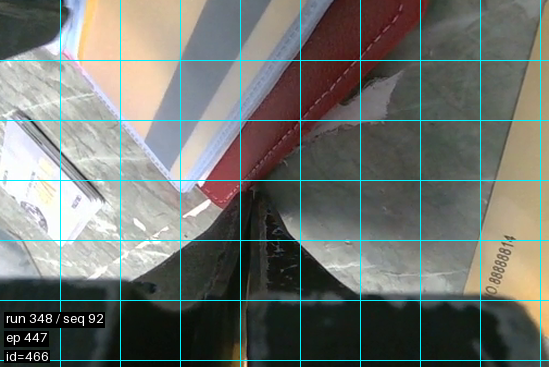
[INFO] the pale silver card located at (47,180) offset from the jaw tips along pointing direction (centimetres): 5
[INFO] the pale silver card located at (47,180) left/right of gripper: left
